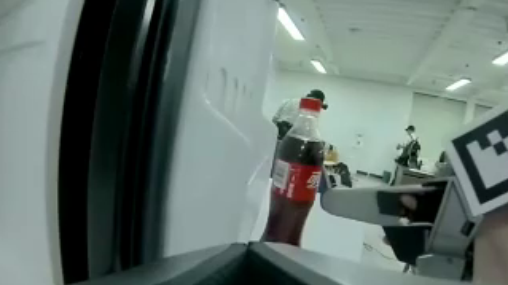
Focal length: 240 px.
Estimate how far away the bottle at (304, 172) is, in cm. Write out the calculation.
Actual size: about 5.8 cm
Opposite edges: (275, 167), (320, 175)
Size in pixels = sqrt((320 - 275)^2 + (175 - 167)^2) = 46 px
Distance from the camera = focal length * actual size / size in pixels = 240 * 5.8 / 46 = 30.3 cm
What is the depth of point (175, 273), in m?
0.08
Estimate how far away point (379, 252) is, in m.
2.06
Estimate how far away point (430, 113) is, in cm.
472.1
